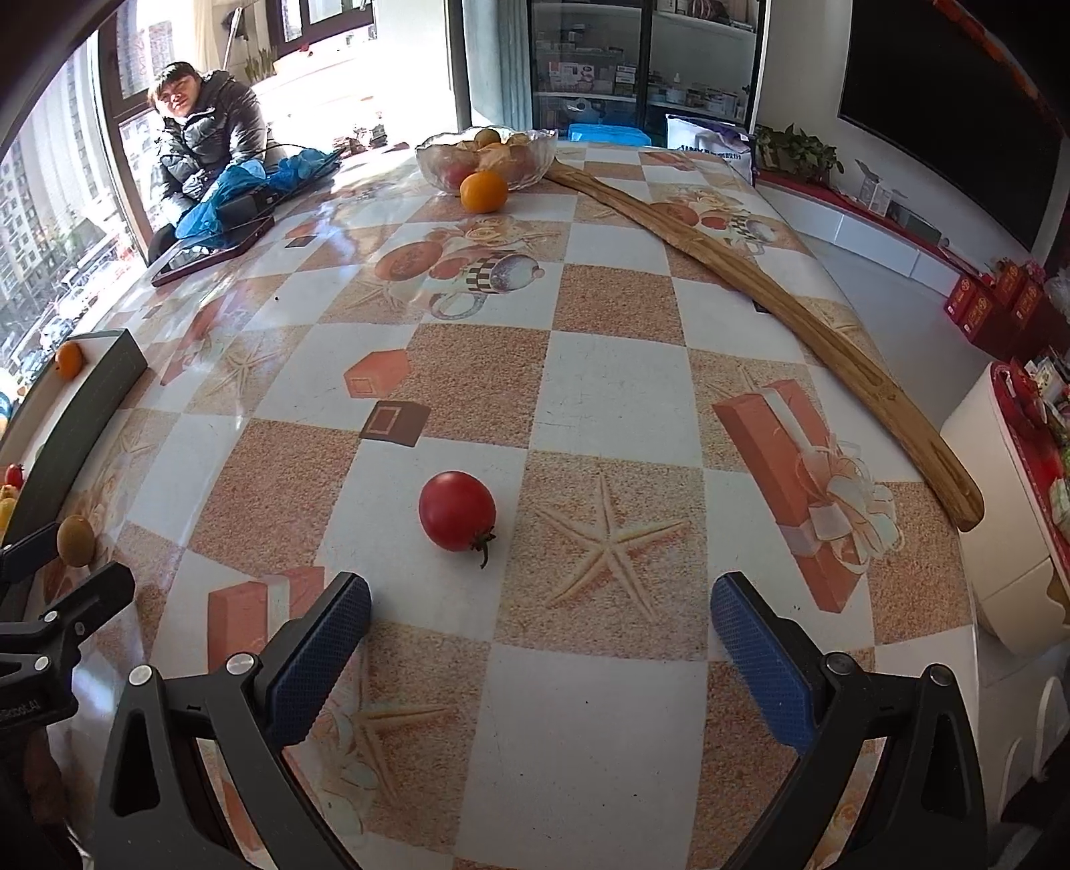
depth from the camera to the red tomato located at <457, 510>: 11.0 cm
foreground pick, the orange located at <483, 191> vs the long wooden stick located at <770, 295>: the long wooden stick
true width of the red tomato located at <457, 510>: 2.3 cm
